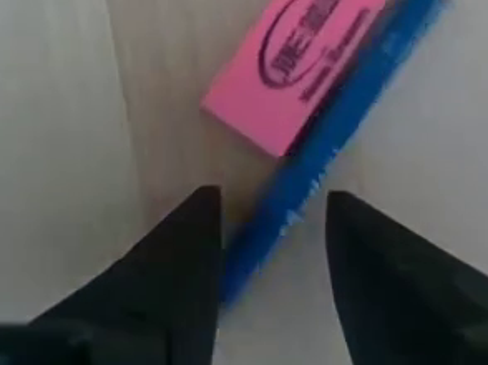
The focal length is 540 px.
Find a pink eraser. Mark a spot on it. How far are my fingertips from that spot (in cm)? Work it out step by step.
Where the fingertips would meet: pixel (276, 214), depth: about 10.9 cm
Pink eraser: pixel (279, 75), depth: about 10.6 cm
Ahead = object depth - fingertip depth = 10.6 - 10.9 = -0.3 cm
Right of the fingertips: about 0.0 cm
Down from the fingertips: about -2.8 cm
Distance = sqrt(ahead^2 + right^2 + down^2) = sqrt((-0.3)^2 + 0.0^2 + (-2.8)^2) = 2.8 cm
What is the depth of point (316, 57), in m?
0.11
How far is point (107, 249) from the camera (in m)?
0.11
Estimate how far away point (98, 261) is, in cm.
11.0
